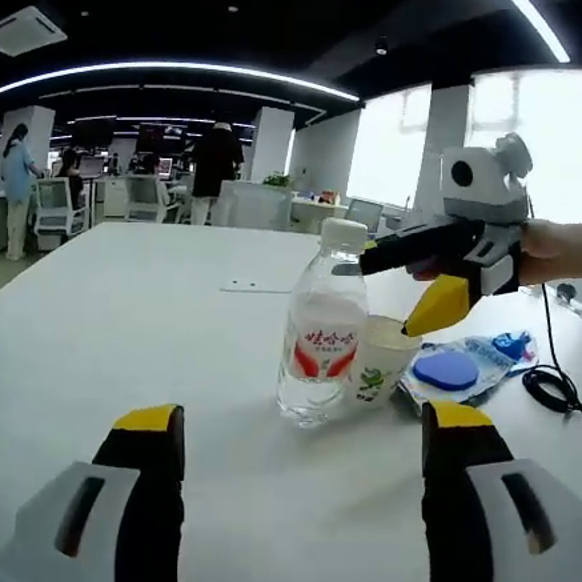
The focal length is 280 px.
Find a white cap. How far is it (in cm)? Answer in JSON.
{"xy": [340, 233], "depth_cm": 17.7}
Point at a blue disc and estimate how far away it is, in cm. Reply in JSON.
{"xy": [452, 372], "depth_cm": 30.8}
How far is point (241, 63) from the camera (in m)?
3.238
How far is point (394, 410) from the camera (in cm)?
25.8
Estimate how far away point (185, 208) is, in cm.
277.7
